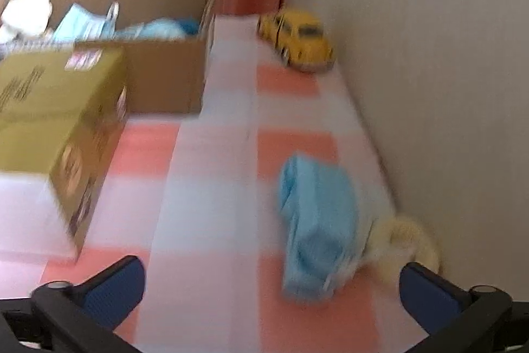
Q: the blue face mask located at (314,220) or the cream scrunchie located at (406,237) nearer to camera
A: the blue face mask
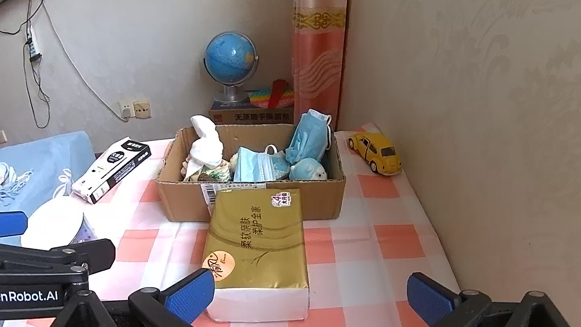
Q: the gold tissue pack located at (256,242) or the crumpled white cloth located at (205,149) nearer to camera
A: the gold tissue pack
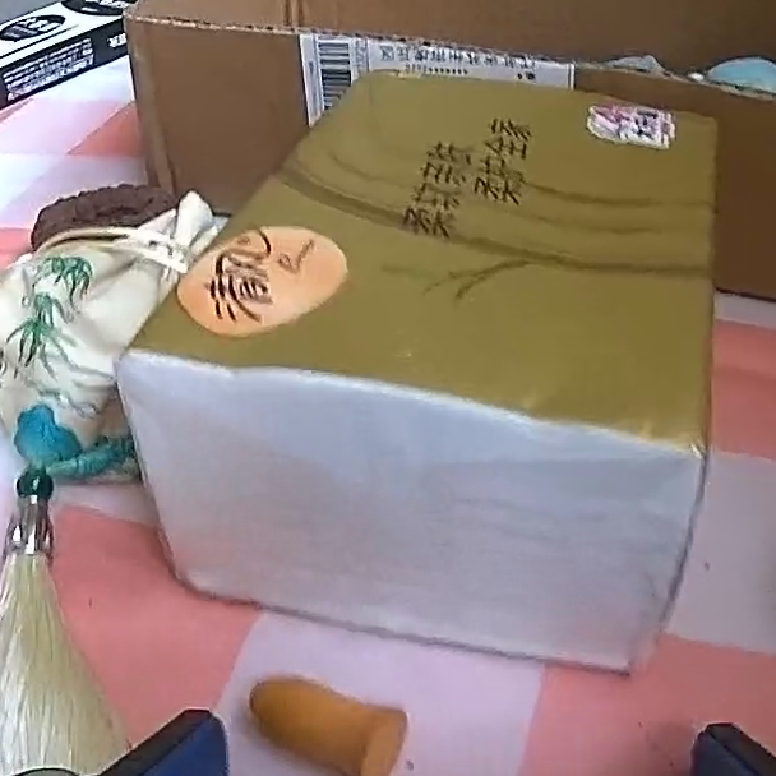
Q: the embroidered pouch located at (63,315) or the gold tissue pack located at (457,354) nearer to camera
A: the gold tissue pack
